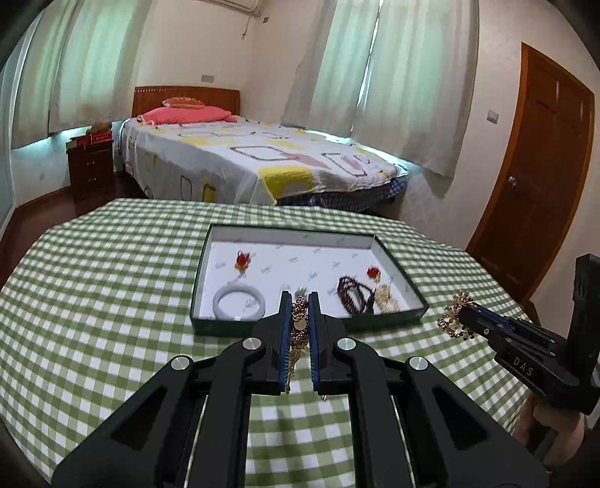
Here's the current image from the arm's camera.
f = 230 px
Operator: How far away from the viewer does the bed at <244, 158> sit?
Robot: 0.695m
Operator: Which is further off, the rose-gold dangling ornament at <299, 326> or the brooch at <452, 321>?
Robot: the brooch
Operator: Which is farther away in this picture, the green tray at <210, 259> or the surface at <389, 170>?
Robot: the surface at <389, 170>
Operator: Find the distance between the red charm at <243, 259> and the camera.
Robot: 0.356m
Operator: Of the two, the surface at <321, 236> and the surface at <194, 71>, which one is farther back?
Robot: the surface at <194, 71>
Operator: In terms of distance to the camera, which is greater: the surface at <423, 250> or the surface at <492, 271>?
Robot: the surface at <492, 271>
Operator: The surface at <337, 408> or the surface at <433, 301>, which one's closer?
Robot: the surface at <337, 408>
